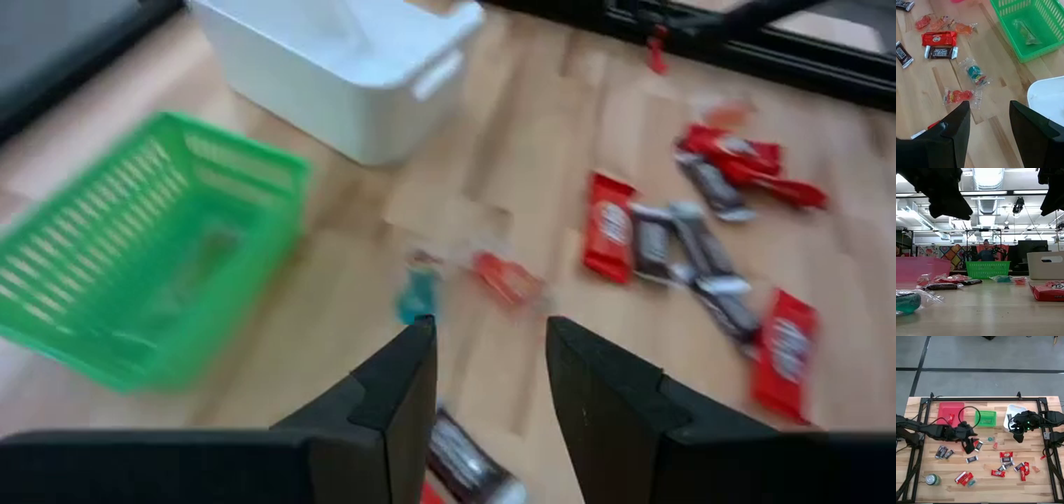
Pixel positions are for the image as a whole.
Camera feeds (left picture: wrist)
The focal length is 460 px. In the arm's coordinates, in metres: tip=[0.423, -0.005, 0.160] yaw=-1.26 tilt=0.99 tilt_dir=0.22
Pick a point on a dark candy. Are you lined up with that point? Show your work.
Dark candy: pixel (469, 469)
Going straight down, the gripper lands at: (433, 468)
Error right in the picture ≈ 0.019 m
Error up in the picture ≈ -0.001 m
Picture right, in the arm's axes = (cos(yaw), sin(yaw)) = (cos(-1.26), sin(-1.26)) = (0.306, -0.952)
Picture up, in the arm's axes = (-sin(yaw), cos(yaw)) = (0.952, 0.306)
Move = error right × picture right + error up × picture up = 0.019 × (0.306, -0.952) + (-0.001) × (0.952, 0.306) = (0.005, -0.018) m
Goal = tip + move = (0.423, -0.005) + (0.005, -0.018) = (0.428, -0.023) m
Distance to move = √(0.005² + (-0.018)²) = 0.019 m
Lined up (within 0.02 m)? 0.019 < 0.02, so yes
